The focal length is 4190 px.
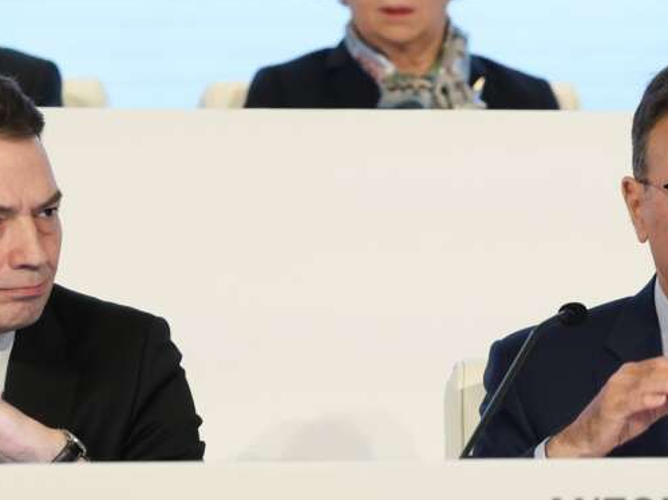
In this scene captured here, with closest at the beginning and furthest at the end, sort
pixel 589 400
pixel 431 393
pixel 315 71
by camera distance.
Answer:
pixel 589 400
pixel 431 393
pixel 315 71

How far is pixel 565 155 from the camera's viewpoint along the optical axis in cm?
641

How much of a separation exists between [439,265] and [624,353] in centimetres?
168

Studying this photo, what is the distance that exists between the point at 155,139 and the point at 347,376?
518mm

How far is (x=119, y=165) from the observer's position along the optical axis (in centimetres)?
638

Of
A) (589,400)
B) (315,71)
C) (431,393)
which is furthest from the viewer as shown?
(315,71)

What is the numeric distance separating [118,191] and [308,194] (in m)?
0.29

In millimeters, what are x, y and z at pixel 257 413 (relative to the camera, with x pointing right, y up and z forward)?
(-112, -241, 6164)

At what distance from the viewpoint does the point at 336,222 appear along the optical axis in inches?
250

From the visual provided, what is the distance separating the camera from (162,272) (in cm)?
629

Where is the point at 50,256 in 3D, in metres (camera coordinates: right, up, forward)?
(-0.31, -0.01, 4.55)

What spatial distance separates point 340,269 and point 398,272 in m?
0.09

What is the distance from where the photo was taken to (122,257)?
247 inches

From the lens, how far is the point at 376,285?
248 inches

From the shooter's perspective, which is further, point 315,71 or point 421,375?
point 315,71

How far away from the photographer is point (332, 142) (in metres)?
6.44

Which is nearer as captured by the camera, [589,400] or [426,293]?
[589,400]

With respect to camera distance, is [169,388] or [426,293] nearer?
[169,388]

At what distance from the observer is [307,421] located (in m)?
6.19

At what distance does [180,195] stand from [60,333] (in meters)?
1.61

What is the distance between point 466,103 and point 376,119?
3.57 feet

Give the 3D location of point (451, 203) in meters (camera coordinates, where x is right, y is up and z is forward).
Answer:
(0.18, 0.07, 6.36)

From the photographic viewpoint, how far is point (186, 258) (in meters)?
6.30
